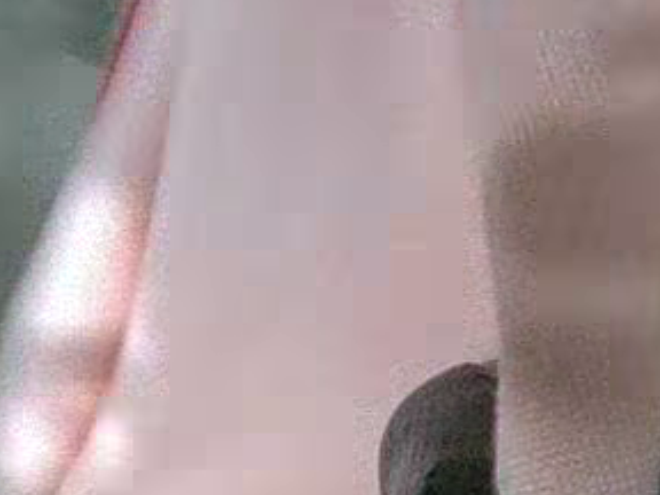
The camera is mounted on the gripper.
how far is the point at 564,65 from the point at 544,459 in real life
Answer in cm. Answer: ~2.7 centimetres.
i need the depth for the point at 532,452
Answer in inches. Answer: ~2.3 inches.
